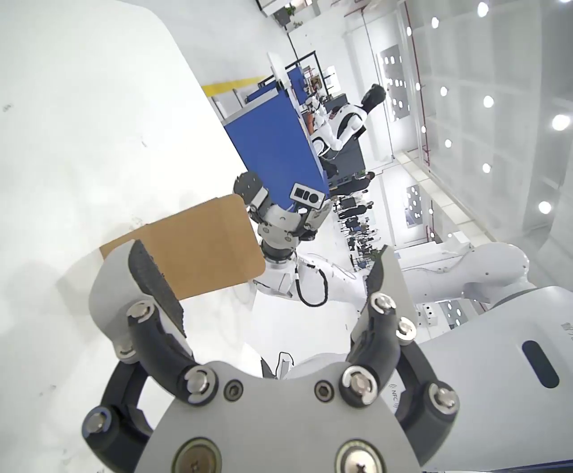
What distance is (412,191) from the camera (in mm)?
6420

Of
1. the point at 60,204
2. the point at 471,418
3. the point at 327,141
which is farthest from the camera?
the point at 327,141

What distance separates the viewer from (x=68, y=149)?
22.4 centimetres

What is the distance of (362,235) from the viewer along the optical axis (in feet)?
21.318

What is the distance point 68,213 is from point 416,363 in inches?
12.26

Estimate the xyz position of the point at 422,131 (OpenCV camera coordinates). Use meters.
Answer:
(4.434, -3.405, 6.376)

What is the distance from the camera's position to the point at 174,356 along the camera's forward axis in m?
0.066

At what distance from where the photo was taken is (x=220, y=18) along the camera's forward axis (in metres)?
2.896

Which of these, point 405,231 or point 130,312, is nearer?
point 130,312

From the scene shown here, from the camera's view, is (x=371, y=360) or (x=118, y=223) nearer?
(x=371, y=360)

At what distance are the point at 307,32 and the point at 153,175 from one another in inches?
299.07

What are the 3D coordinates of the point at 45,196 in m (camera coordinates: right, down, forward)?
(-0.231, -0.045, 0.196)

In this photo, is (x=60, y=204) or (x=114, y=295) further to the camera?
(x=60, y=204)

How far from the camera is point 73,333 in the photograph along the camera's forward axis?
0.188m

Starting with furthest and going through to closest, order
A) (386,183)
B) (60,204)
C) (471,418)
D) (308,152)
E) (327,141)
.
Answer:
(386,183) → (327,141) → (308,152) → (471,418) → (60,204)

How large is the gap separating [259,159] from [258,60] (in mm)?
4016

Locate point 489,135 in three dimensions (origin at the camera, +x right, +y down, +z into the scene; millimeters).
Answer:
(4670, -2361, 4385)

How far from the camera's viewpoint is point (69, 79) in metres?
0.237

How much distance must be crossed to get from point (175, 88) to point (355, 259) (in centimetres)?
675.4

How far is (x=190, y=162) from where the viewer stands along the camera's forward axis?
1.342 feet

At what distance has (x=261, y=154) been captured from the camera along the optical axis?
1.154 meters

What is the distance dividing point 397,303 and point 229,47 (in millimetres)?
4014

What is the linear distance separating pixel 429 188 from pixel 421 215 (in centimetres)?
83.7
